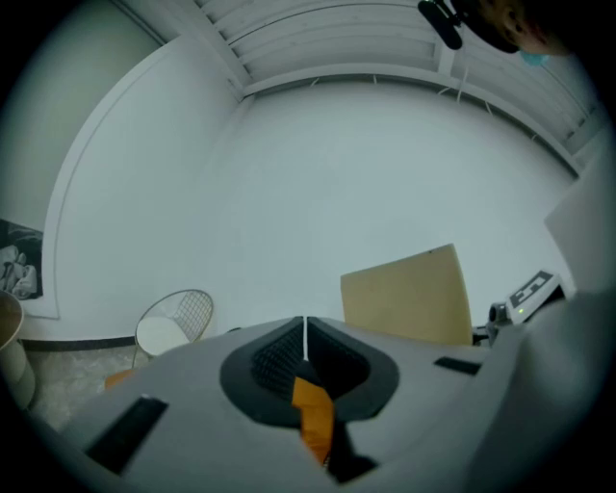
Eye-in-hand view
Prompt: Depth of the point at (x=368, y=124) from the viewer (cm)? Just the number.
Response: 74.2

Prompt: From where the camera sits, does the point at (x=431, y=225) lie nearer than the point at (x=191, y=305)? (yes/no)
Response: yes

Prompt: How far would I have to move to get from the point at (x=191, y=305) to the point at (x=376, y=157) in a straight line (cm)? Just the number.
Response: 146.5

Prompt: distance from camera to the point at (x=406, y=245) (cm)? Just the number.
Response: 57.5

Prompt: please estimate depth for the point at (x=384, y=138)
Give it in cm. Just the number.
Response: 69.6

